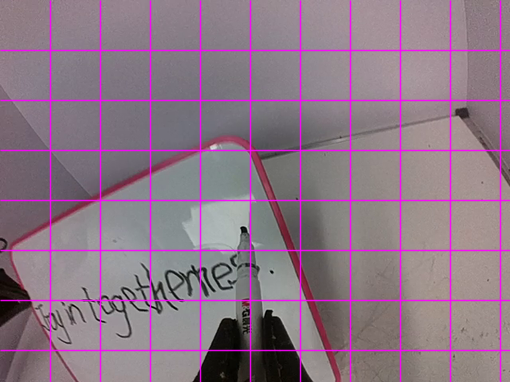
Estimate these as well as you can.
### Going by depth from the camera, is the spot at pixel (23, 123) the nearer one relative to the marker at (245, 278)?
no

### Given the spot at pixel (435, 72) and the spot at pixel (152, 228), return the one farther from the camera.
spot at pixel (435, 72)

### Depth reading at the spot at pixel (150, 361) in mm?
249

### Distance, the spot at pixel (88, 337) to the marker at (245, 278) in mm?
281

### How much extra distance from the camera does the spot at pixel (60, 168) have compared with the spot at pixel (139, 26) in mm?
338

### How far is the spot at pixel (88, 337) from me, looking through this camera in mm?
259

